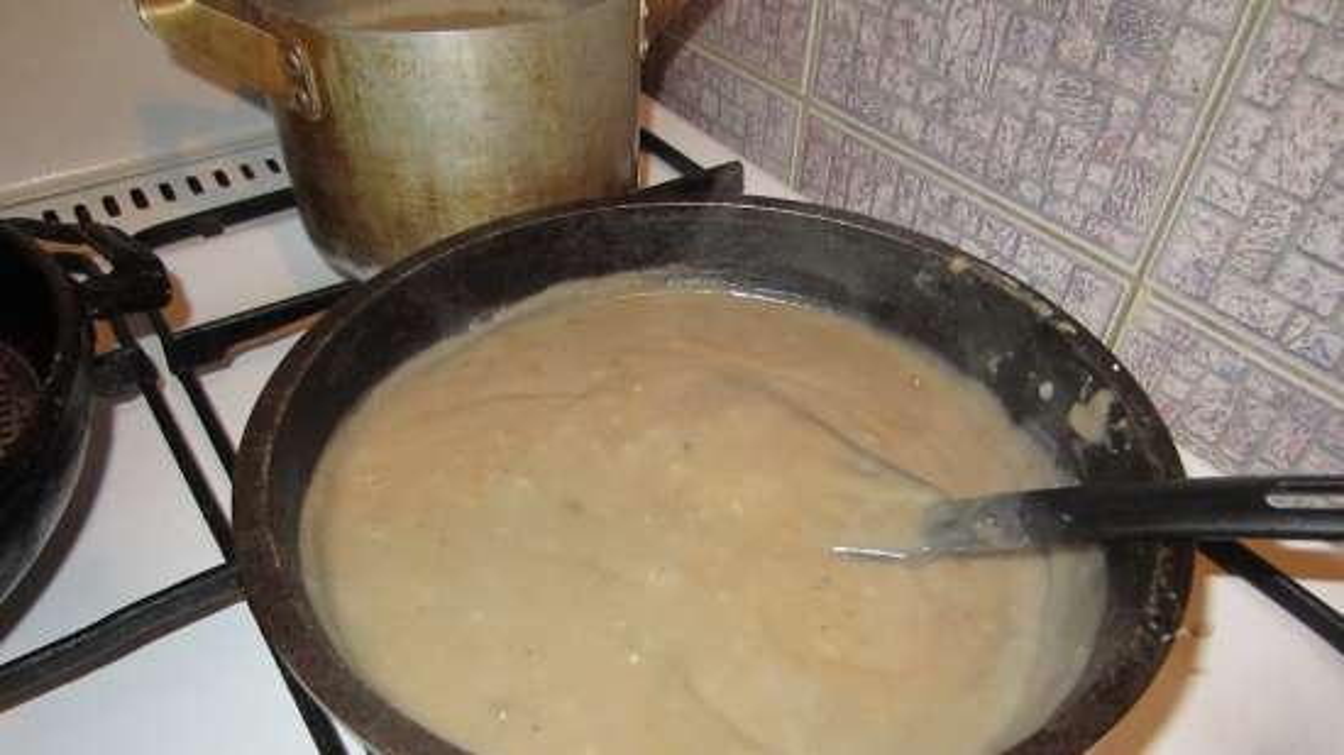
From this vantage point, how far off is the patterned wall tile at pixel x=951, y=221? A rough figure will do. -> Looking through the camera, the patterned wall tile at pixel x=951, y=221 is about 48 cm away.
